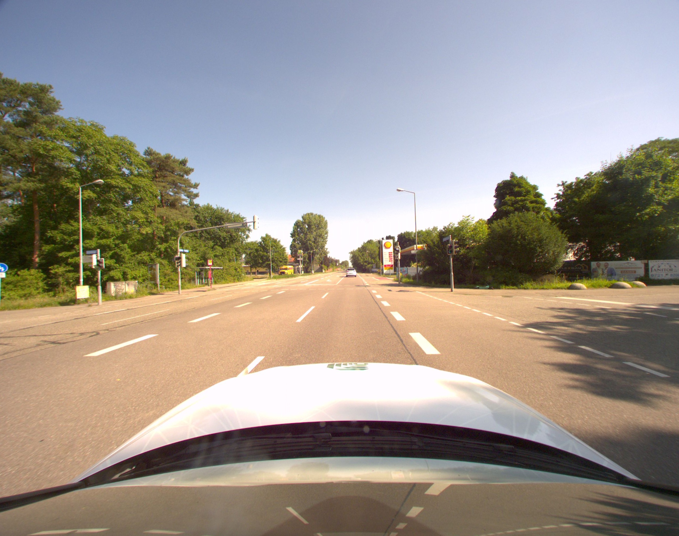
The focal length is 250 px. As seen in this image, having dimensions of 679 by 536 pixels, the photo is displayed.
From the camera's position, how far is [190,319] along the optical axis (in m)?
8.25

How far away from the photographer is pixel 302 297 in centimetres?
1349

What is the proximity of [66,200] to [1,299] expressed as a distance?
8633 millimetres

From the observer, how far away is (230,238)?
5122cm

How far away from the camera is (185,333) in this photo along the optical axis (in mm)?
6295

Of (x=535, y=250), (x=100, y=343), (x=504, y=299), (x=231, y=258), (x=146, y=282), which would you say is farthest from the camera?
(x=231, y=258)

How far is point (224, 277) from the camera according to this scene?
3835 centimetres

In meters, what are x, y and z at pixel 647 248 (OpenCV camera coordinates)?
(25.82, -1.51, 21.59)

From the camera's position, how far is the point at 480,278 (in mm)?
18709

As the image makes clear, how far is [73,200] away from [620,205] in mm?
42089

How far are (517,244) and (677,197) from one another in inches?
388

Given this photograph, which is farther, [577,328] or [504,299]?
[504,299]

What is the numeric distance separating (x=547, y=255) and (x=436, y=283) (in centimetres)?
759

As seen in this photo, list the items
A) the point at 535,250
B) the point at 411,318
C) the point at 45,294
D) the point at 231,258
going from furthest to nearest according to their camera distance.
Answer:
the point at 231,258, the point at 45,294, the point at 535,250, the point at 411,318

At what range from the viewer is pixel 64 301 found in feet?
57.2

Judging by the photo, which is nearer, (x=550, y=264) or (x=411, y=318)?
(x=411, y=318)

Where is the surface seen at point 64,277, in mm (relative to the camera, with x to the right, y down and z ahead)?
(-21403, 792, 19399)

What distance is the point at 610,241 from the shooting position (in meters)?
18.2

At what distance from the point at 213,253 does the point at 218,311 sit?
1406 inches

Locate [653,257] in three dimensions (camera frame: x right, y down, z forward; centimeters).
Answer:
(2127, -60, 1750)

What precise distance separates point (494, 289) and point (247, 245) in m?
57.5

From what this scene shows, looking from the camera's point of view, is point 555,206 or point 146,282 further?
point 146,282

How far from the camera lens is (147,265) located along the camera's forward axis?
3076 centimetres
